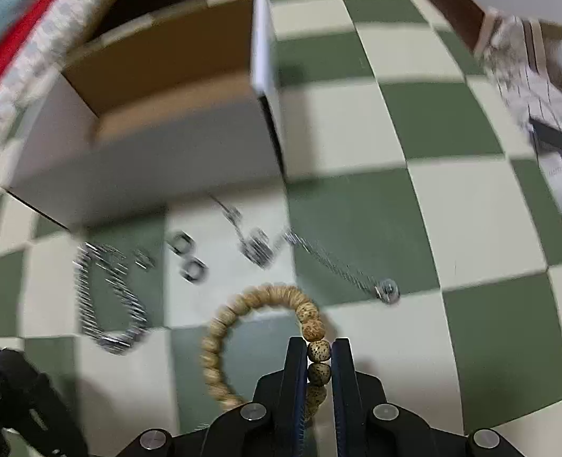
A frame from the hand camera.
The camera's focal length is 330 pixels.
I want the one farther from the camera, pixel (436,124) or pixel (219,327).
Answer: I think pixel (436,124).
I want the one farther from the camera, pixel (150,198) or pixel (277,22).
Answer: I think pixel (277,22).
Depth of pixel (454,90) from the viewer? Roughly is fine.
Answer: The depth is 8 inches.
